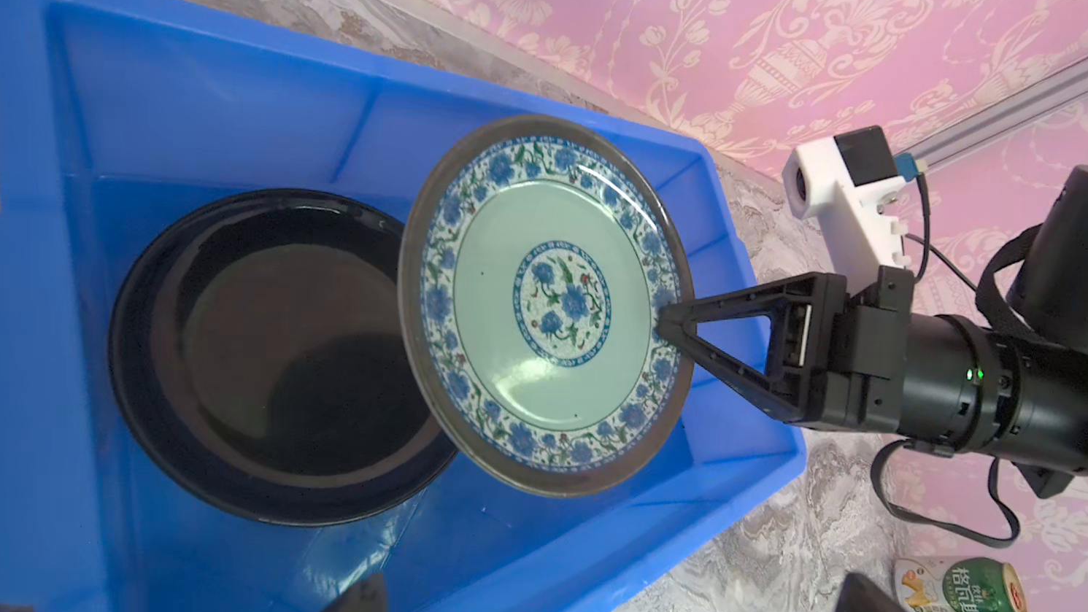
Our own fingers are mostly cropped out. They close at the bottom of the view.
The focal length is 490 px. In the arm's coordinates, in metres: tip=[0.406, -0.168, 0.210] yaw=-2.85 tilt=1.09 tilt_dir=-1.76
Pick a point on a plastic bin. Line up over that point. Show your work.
Plastic bin: pixel (161, 105)
Where the gripper would land: (326, 585)
Gap right in the image ≈ -0.107 m
Gap up in the image ≈ 0.158 m
Image right, in the arm's axes = (cos(yaw), sin(yaw)) = (cos(-2.85), sin(-2.85)) = (-0.958, -0.287)
Image up, in the arm's axes = (-sin(yaw), cos(yaw)) = (0.287, -0.958)
Move = gap right * image right + gap up * image up = -0.107 * (-0.958, -0.287) + 0.158 * (0.287, -0.958) = (0.148, -0.121) m
New position = tip + move = (0.406, -0.168) + (0.148, -0.121) = (0.554, -0.289) m
Length of the move = sqrt(0.148^2 + (-0.121)^2) = 0.191 m
Lined up before moving (within 0.02 m)? 0.191 >= 0.02, so no
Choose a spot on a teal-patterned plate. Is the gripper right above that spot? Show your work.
Teal-patterned plate: pixel (541, 272)
Where the gripper would land: (326, 585)
Gap right in the image ≈ 0.035 m
Gap up in the image ≈ 0.120 m
Image right, in the arm's axes = (cos(yaw), sin(yaw)) = (cos(-2.85), sin(-2.85)) = (-0.958, -0.287)
Image up, in the arm's axes = (-sin(yaw), cos(yaw)) = (0.287, -0.958)
Move = gap right * image right + gap up * image up = 0.035 * (-0.958, -0.287) + 0.120 * (0.287, -0.958) = (0.001, -0.125) m
New position = tip + move = (0.406, -0.168) + (0.001, -0.125) = (0.407, -0.293) m
Length of the move = sqrt(0.001^2 + (-0.125)^2) = 0.125 m
Lined up (within 0.02 m)? 0.125 >= 0.02, so no
